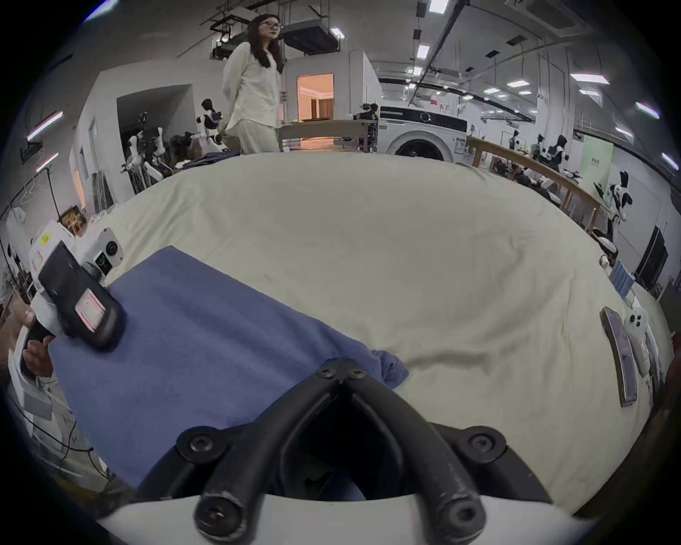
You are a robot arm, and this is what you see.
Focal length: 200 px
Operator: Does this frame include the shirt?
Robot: yep
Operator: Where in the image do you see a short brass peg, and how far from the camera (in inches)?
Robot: no short brass peg in view
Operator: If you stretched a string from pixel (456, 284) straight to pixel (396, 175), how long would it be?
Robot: 14.9 inches
